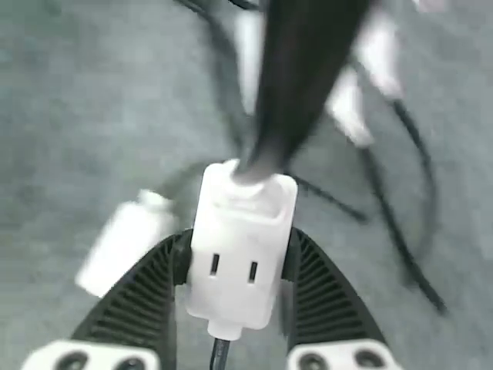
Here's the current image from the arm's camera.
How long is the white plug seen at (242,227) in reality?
around 5.7cm

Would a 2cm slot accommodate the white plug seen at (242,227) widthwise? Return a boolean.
false

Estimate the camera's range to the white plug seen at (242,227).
around 11.9cm

